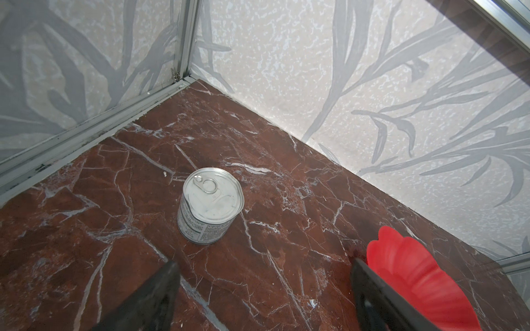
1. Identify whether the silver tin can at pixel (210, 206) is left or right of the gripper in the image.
left
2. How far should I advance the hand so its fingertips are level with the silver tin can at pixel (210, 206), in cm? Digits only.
11.5
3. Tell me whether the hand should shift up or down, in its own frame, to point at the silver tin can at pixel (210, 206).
down
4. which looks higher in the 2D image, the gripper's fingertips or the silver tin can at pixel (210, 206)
the silver tin can at pixel (210, 206)
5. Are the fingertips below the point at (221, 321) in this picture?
no
